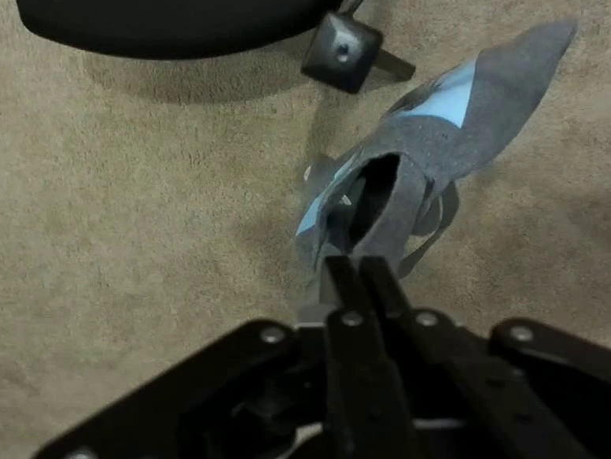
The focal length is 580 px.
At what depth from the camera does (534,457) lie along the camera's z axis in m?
0.081

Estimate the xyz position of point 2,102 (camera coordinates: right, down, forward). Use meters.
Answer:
(-0.711, -0.298, 1.309)

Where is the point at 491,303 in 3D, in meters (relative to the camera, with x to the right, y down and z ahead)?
(0.355, 0.143, 1.144)

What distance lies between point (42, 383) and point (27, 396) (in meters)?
0.074

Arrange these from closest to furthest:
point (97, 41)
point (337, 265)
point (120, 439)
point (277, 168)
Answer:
1. point (120, 439)
2. point (337, 265)
3. point (97, 41)
4. point (277, 168)

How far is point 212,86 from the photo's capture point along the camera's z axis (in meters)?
1.185

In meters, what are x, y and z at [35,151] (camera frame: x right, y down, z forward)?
(-0.639, -0.185, 1.322)

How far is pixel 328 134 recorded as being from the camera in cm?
114.8

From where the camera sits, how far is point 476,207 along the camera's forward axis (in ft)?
3.634

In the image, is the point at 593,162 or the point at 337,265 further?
the point at 593,162

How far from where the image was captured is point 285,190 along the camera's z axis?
1198 millimetres

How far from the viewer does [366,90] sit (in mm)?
1111

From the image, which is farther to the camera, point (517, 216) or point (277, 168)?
point (277, 168)

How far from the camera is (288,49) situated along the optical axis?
1.128 metres

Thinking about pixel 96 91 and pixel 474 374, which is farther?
pixel 96 91

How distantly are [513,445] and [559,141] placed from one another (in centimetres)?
106.4

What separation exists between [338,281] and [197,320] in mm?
1222

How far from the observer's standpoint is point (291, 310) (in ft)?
4.137

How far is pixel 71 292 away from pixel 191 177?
0.460 m

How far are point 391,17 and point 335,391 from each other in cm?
106.0

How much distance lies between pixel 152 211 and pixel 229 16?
0.710 metres

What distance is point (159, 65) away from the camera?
120.2 cm

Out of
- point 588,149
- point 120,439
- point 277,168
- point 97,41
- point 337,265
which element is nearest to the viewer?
point 120,439
